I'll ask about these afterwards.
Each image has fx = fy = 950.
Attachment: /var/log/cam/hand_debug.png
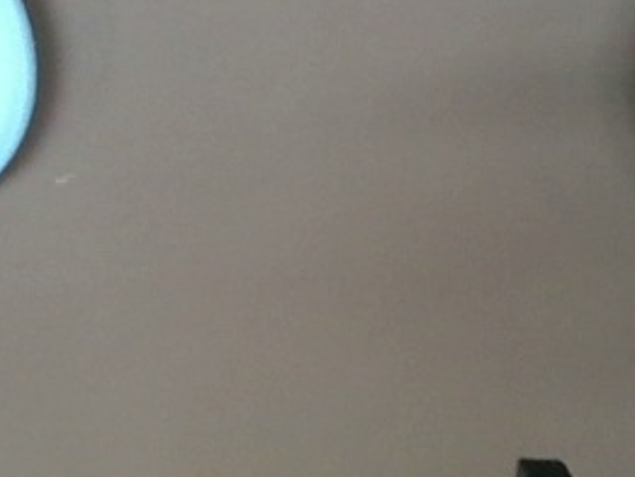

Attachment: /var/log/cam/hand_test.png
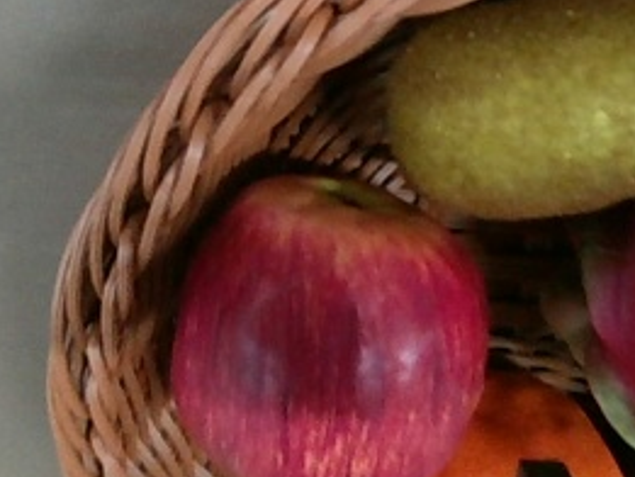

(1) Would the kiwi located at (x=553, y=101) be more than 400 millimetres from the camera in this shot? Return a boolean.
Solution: False
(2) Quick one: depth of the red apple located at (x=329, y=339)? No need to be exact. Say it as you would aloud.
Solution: One hundred eighty-seven millimetres.
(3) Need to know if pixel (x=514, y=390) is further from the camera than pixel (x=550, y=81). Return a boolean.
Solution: True
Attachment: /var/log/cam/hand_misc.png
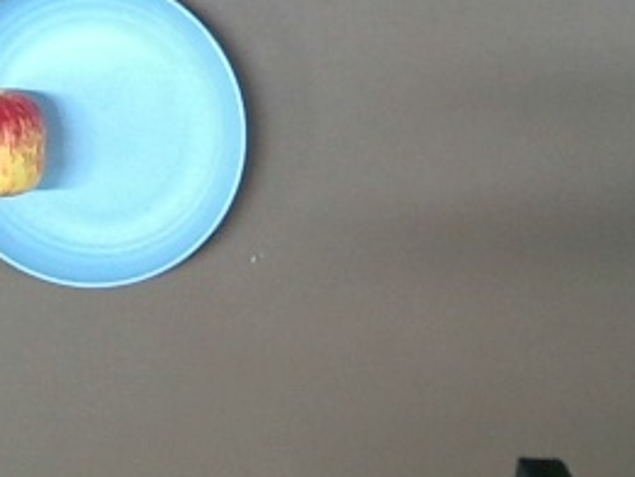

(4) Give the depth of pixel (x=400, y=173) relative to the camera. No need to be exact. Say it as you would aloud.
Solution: Six hundred twelve millimetres.
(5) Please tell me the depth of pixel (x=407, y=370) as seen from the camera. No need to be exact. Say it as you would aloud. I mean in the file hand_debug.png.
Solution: Six hundred twenty millimetres.
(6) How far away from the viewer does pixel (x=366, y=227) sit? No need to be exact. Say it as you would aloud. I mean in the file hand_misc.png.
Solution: Six hundred twenty-one millimetres.
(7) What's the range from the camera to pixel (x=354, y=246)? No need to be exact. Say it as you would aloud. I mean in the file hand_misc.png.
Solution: Six hundred twenty-four millimetres.
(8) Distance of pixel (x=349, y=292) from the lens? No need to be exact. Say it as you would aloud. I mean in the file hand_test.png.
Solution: One hundred eighty-seven millimetres.
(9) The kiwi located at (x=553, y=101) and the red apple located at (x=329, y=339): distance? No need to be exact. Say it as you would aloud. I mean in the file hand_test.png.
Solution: Sixty-three millimetres.
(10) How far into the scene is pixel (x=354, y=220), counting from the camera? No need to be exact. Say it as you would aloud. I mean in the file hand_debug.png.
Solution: Five hundred seventy-eight millimetres.
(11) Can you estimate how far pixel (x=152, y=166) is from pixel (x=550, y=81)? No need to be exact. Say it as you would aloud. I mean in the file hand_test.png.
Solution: Seventy-eight millimetres.
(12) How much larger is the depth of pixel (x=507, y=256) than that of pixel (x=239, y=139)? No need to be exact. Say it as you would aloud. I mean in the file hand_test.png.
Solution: Eighty millimetres.
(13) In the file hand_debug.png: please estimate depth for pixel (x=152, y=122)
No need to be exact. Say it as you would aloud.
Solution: Five hundred fifty-three millimetres.
